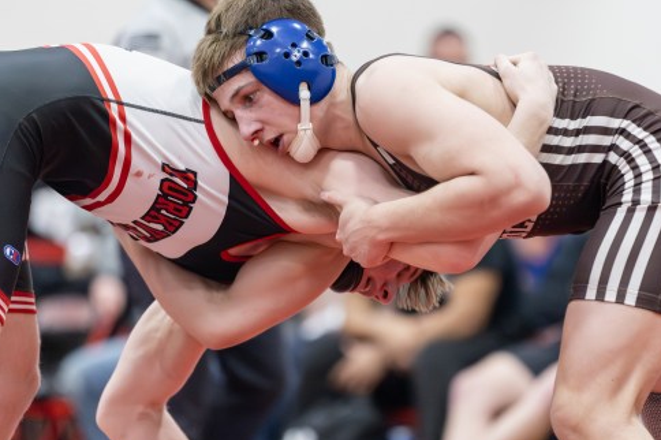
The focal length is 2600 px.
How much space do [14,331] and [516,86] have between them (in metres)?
1.54

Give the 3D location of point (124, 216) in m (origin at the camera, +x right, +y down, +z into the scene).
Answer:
(-0.50, -0.01, 6.39)

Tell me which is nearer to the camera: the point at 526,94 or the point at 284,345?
the point at 526,94

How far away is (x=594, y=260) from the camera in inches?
238

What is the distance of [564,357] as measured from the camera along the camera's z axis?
5966 millimetres

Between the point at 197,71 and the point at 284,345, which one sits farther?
the point at 284,345

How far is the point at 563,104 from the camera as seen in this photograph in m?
6.26

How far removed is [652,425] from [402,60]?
141cm

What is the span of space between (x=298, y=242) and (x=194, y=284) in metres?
0.31

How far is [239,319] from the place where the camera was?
21.5 ft

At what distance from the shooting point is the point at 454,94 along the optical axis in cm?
593

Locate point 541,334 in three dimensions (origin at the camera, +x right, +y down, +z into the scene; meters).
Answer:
(0.95, 0.51, 11.73)

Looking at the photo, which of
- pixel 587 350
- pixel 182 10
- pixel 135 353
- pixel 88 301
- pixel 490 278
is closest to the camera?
pixel 587 350

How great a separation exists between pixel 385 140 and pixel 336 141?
0.95 ft

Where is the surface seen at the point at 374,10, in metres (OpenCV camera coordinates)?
(0.28, -1.32, 16.45)

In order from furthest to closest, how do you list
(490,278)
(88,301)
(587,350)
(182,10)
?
(88,301), (490,278), (182,10), (587,350)

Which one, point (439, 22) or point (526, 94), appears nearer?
point (526, 94)

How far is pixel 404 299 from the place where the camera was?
6.99 metres

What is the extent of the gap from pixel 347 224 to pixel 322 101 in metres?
0.30

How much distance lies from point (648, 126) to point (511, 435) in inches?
182

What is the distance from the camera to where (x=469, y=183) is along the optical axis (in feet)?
18.7

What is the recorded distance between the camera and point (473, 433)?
1102cm

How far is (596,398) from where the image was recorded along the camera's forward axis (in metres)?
5.83
